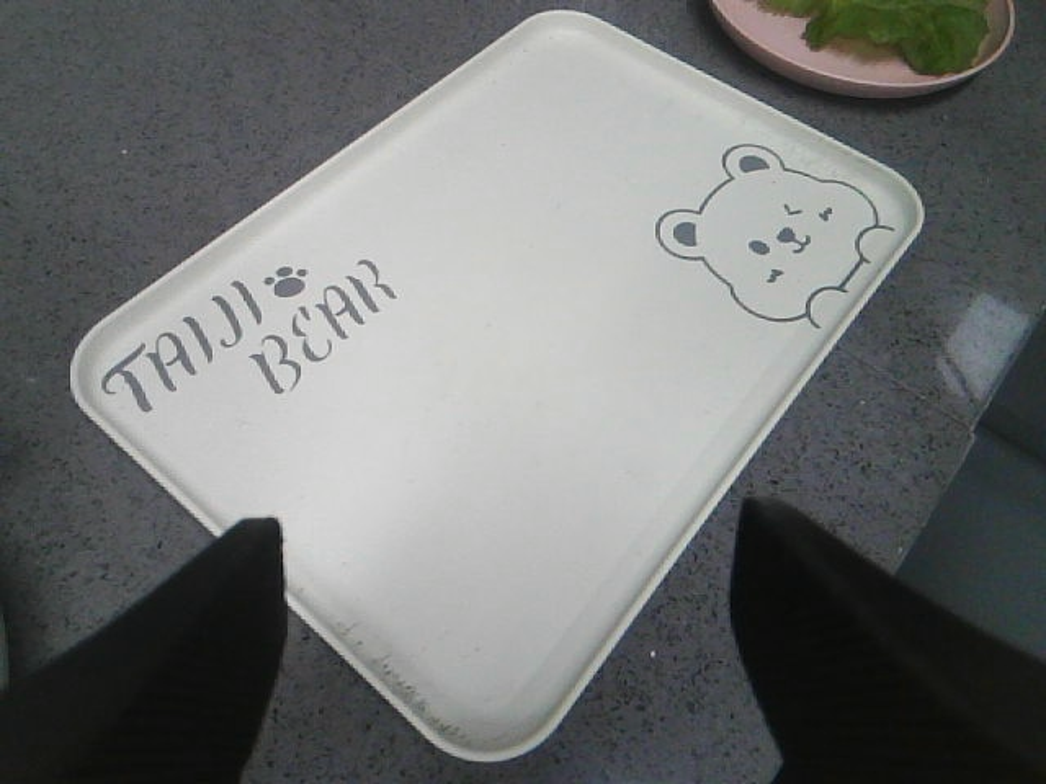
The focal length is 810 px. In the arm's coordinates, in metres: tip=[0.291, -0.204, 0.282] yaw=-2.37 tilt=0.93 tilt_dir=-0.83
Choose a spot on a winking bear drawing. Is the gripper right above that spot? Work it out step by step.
Winking bear drawing: pixel (778, 232)
Going straight down, the gripper lands at: (466, 737)
Error right in the image: about 0.161 m
Error up in the image: about 0.247 m
Image right, in the arm's axes = (cos(yaw), sin(yaw)) = (cos(-2.37), sin(-2.37)) = (-0.717, -0.697)
Image up, in the arm's axes = (-sin(yaw), cos(yaw)) = (0.697, -0.717)
Move = error right * image right + error up * image up = 0.161 * (-0.717, -0.697) + 0.247 * (0.697, -0.717) = (0.057, -0.289) m
Goal = tip + move = (0.291, -0.204) + (0.057, -0.289) = (0.348, -0.493) m
Distance to move = sqrt(0.057^2 + (-0.289)^2) = 0.295 m
Lined up (within 0.02 m)? 0.295 >= 0.02, so no
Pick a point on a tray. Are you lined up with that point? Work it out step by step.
Tray: pixel (492, 355)
Going straight down, the gripper lands at: (466, 737)
Error right in the image: about 0.009 m
Error up in the image: about 0.166 m
Image right, in the arm's axes = (cos(yaw), sin(yaw)) = (cos(-2.37), sin(-2.37)) = (-0.717, -0.697)
Image up, in the arm's axes = (-sin(yaw), cos(yaw)) = (0.697, -0.717)
Move = error right * image right + error up * image up = 0.009 * (-0.717, -0.697) + 0.166 * (0.697, -0.717) = (0.109, -0.125) m
Goal = tip + move = (0.291, -0.204) + (0.109, -0.125) = (0.400, -0.329) m
Distance to move = sqrt(0.109^2 + (-0.125)^2) = 0.166 m
Lined up (within 0.02 m)? 0.166 >= 0.02, so no
